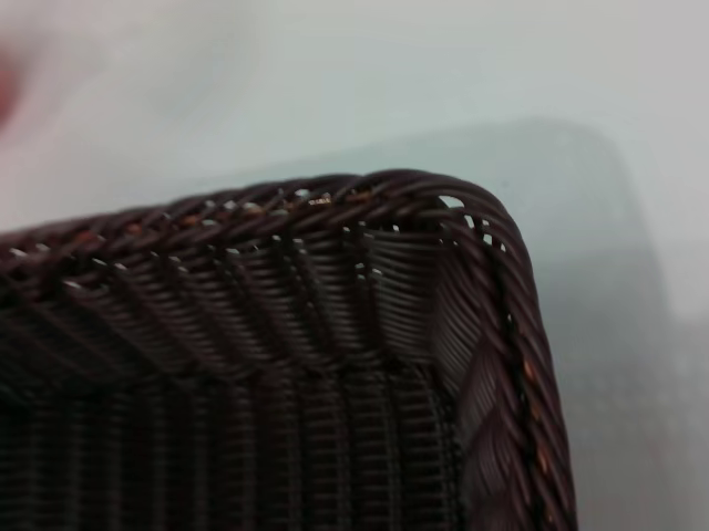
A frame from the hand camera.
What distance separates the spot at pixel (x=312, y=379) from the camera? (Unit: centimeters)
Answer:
32.4
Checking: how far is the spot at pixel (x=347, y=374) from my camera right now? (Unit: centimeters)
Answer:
32.1
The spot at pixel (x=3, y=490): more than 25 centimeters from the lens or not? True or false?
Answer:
True
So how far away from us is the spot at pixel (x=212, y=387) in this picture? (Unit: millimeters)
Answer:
336
